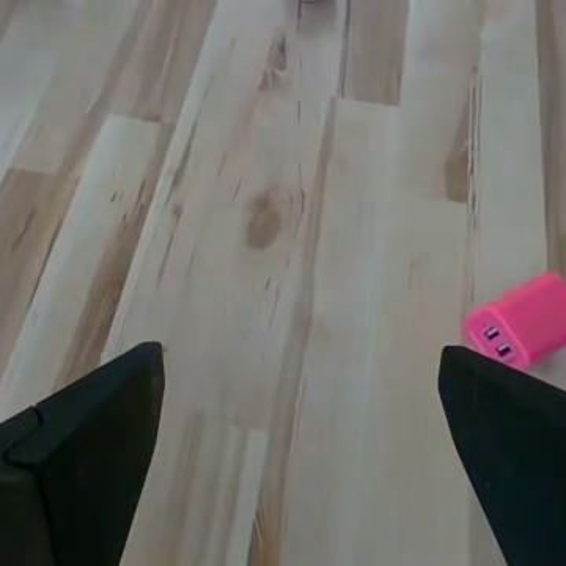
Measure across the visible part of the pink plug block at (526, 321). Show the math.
True size ~ 3.3 cm
Edge pixels: (509, 291), (546, 357)
Size in pixels = sqrt((546 - 509)**2 + (357 - 291)**2) = 76 px
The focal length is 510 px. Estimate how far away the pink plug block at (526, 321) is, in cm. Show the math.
Depth = focal length * true size / size in pixels = 510 * 3.3 / 76 = 22.1 cm
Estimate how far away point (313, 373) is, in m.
0.249
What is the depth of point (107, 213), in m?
0.284
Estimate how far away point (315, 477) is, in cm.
23.0
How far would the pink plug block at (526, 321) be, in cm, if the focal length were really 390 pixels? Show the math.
Depth = focal length * true size / size in pixels = 390 * 3.3 / 76 = 16.9 cm
